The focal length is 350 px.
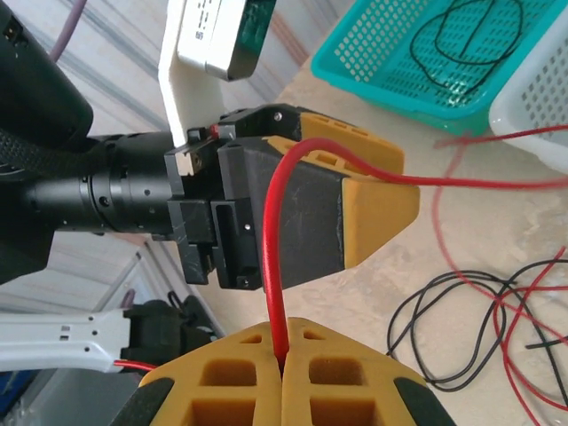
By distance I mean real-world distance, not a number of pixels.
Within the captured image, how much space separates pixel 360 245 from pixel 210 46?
98 mm

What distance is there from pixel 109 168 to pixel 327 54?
413 millimetres

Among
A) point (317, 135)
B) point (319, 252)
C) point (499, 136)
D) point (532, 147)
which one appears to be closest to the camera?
point (319, 252)

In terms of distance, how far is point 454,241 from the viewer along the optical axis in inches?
15.54

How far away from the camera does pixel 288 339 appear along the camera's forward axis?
77 millimetres

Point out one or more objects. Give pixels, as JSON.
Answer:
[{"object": "black cable", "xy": [470, 45]}, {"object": "red cable", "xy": [271, 231]}]

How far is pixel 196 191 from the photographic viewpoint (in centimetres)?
14.7

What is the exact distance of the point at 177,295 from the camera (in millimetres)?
629

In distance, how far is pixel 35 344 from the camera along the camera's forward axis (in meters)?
0.36

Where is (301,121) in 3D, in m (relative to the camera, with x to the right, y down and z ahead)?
(0.011, -0.049, 0.190)

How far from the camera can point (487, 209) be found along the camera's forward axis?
0.39m

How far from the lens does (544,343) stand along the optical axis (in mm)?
313

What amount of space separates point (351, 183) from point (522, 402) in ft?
1.04

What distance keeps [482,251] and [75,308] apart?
2.501 feet

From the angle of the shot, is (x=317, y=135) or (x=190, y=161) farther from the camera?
(x=317, y=135)

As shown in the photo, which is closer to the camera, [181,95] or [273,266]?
[273,266]

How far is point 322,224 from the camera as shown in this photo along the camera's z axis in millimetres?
123

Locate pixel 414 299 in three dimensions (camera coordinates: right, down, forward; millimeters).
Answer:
(151, 101, 395)
